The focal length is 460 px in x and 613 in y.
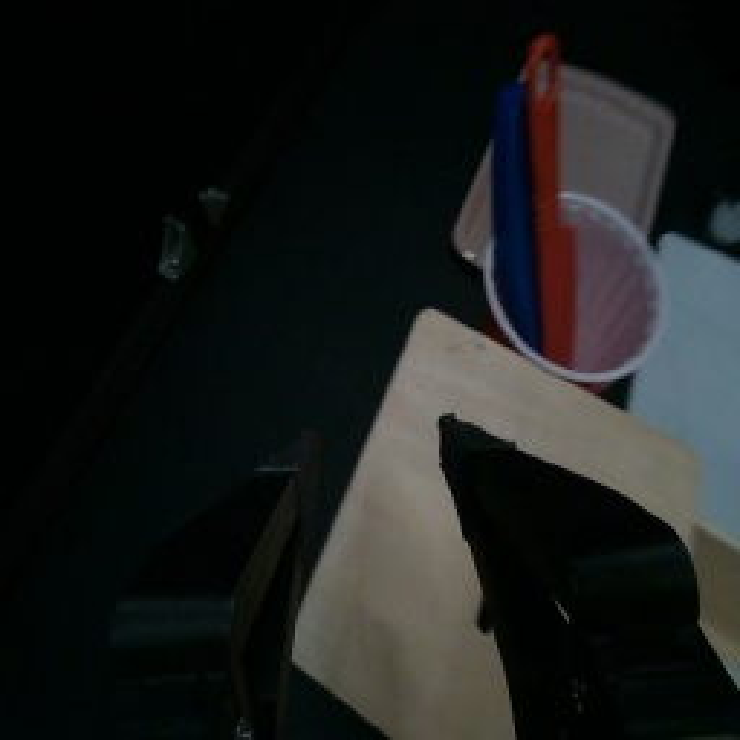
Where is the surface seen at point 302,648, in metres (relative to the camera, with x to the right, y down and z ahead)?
(-0.032, 0.095, 0.207)

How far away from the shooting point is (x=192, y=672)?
0.07 metres

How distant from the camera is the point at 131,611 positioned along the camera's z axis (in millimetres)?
70

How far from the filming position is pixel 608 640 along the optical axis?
0.07 m

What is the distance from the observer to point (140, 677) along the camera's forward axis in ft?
0.22

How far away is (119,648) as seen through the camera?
0.07 meters

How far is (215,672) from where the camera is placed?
6.9cm

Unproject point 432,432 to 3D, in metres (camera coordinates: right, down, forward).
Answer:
(0.032, 0.023, 0.238)

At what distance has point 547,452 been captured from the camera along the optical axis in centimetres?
23.4

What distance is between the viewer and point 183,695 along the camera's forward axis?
68mm

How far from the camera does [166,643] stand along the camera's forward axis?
0.224 ft
